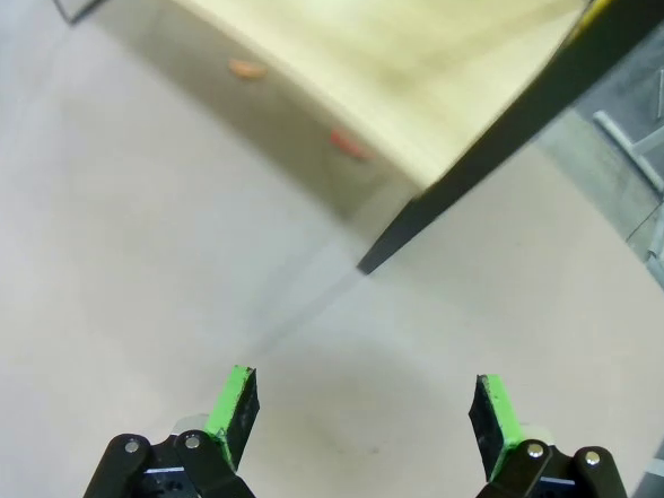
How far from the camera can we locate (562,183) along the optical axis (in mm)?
306

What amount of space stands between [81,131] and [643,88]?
5.676 ft

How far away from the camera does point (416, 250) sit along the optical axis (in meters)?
0.296

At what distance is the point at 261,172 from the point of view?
31.1 centimetres

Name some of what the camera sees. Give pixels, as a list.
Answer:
- orange scrap (350, 143)

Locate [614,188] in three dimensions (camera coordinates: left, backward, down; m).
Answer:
(-0.892, -1.082, -0.197)

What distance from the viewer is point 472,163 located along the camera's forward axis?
6.13 inches

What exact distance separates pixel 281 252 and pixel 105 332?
15.6 centimetres

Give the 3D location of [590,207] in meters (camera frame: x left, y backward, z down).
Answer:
(-0.218, -0.301, -0.036)

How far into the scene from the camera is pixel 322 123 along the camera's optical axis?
1.044ft

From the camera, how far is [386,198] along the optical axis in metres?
0.304

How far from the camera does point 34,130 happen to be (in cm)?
32.8

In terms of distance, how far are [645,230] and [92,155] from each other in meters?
1.427

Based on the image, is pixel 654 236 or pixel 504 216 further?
pixel 654 236

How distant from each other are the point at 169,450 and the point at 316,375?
19.5cm

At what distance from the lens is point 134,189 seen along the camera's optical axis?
0.311 metres

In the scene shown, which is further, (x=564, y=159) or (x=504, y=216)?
(x=564, y=159)
